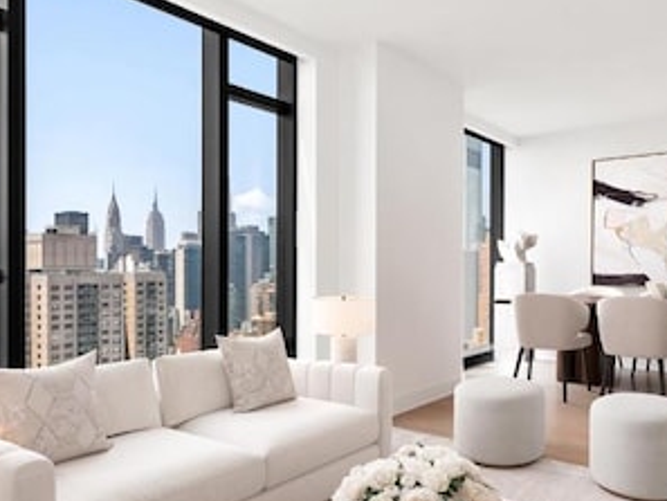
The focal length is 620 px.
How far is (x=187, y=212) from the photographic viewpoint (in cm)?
391

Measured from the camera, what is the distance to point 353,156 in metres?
4.71

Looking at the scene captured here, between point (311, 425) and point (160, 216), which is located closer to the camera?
point (311, 425)

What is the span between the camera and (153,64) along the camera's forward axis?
148 inches

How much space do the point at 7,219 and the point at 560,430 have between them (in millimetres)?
3670

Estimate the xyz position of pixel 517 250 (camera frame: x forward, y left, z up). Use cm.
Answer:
(659, -197, -1)

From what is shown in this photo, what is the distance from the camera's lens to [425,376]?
505cm

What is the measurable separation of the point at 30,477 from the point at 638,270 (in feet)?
20.4

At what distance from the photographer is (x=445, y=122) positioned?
17.7ft

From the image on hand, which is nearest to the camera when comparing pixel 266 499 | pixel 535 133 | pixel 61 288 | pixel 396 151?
pixel 266 499

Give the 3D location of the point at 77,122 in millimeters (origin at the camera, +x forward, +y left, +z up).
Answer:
(3333, 1353, 670)

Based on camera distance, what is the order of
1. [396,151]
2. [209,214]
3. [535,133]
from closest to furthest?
[209,214] < [396,151] < [535,133]

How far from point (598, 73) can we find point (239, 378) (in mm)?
3997

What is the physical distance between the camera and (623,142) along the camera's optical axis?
6698 millimetres

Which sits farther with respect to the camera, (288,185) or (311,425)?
(288,185)

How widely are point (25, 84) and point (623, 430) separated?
338cm

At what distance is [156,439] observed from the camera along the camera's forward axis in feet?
8.71

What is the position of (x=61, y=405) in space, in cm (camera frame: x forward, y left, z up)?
(239, 105, -60)

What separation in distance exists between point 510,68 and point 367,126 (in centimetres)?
143

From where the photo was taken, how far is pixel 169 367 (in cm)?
302

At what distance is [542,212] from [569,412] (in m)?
3.04

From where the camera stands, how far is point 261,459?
2547mm
